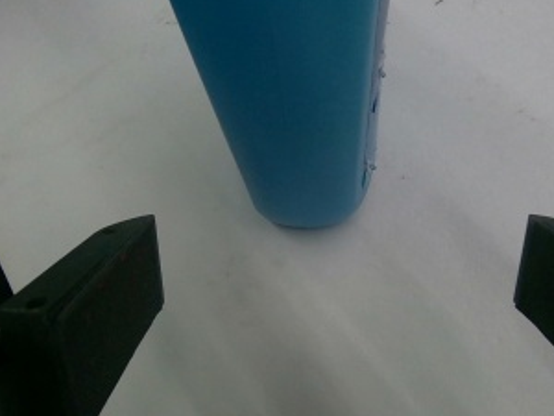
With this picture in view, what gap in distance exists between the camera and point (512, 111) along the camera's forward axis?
160mm

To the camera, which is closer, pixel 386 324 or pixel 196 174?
pixel 386 324

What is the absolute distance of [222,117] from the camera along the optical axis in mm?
96

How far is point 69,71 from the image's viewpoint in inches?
7.95

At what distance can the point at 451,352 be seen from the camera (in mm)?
125

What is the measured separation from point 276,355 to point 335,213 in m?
0.051

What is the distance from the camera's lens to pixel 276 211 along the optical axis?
133 mm

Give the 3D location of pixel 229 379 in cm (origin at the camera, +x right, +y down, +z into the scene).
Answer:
(-1.5, 5.6, 13.1)

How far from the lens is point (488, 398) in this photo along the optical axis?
0.118m

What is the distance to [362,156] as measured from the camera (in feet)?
0.371

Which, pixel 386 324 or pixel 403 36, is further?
pixel 403 36

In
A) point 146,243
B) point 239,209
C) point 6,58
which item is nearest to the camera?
point 146,243

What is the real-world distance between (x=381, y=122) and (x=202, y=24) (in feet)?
0.363

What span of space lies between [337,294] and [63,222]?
0.111 m

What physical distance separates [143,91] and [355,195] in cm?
11.8

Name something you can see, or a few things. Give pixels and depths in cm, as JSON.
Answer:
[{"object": "blue bottle", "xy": [296, 98], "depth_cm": 8.3}]

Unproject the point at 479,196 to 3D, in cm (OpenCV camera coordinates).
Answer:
(7.6, -0.4, 14.6)

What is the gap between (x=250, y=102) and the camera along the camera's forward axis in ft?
0.279
